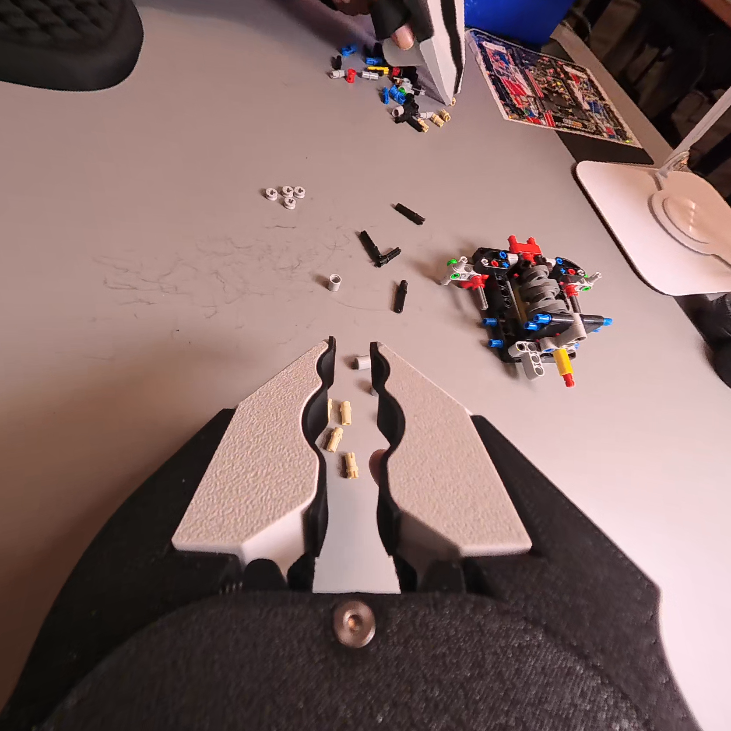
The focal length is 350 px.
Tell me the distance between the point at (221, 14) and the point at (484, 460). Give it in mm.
approx. 434 millimeters

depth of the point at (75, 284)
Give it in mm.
approx. 175 millimeters

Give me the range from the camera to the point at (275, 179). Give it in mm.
approx. 248 millimeters

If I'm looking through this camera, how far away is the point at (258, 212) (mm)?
approx. 231 millimeters

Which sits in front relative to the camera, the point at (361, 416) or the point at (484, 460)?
the point at (484, 460)

